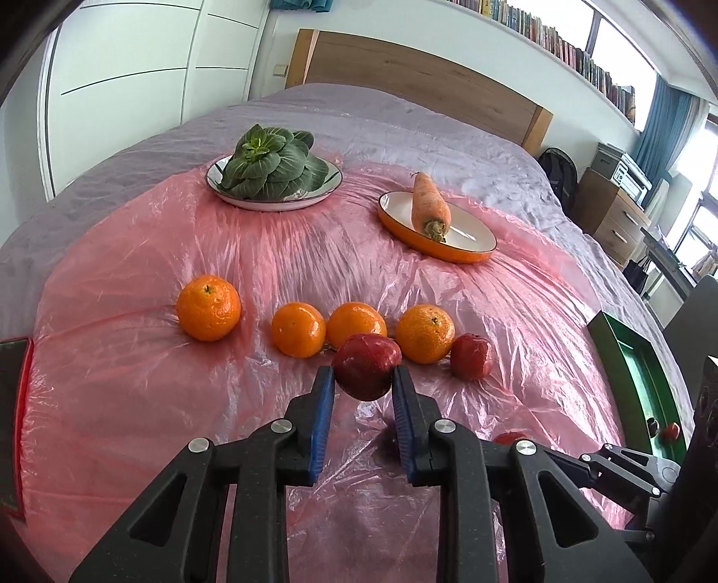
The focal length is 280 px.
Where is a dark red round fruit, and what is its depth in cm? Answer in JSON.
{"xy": [367, 372], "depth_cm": 11.8}
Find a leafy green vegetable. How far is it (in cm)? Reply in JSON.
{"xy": [269, 163], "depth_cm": 25.8}
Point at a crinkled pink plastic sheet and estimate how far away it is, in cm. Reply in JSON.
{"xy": [134, 381], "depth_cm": 11.9}
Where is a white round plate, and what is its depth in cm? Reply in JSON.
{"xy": [273, 204], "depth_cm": 28.3}
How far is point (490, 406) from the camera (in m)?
0.171
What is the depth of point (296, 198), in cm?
29.6
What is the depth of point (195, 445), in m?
0.064
